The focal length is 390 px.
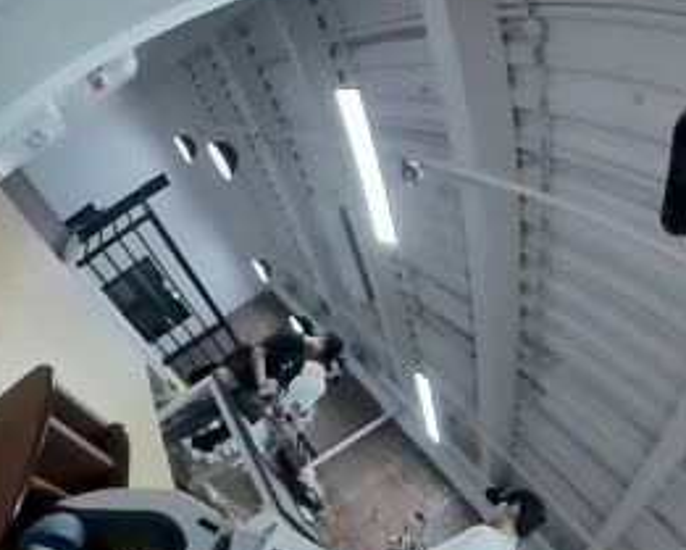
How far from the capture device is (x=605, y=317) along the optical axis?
87.19 inches

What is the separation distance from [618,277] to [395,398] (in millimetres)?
2871

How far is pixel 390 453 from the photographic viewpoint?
4.090 metres

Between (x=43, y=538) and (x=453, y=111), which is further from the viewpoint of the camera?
(x=453, y=111)

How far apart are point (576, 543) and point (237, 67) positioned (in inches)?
242.80

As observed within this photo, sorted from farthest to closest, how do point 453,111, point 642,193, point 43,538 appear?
point 453,111, point 642,193, point 43,538

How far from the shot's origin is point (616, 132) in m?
1.732

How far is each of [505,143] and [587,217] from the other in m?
0.775

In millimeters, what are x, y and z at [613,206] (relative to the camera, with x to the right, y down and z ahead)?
(1345, -421, 1911)

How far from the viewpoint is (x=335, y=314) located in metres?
4.794

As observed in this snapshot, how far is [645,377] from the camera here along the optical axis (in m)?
2.066

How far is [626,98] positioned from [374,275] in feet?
9.945

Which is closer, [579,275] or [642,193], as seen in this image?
[642,193]

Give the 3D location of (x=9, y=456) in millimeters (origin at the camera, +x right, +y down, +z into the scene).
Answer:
(-223, 102, 195)

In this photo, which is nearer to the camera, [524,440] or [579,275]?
[579,275]

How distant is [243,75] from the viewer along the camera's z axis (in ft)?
15.026

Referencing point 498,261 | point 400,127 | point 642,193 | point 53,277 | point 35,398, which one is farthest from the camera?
point 400,127

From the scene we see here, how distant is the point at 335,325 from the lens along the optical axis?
4816 millimetres

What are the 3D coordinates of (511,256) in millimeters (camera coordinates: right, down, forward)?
(1094, -160, 2619)

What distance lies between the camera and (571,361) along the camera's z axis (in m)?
2.646

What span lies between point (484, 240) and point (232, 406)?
1.769m

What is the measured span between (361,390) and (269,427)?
8.482 feet

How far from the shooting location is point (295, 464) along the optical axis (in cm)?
188.9
